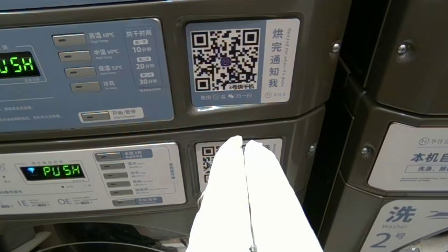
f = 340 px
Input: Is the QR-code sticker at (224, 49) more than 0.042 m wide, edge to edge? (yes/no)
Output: Yes.
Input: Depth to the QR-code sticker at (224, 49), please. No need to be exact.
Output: 31 cm, roughly.
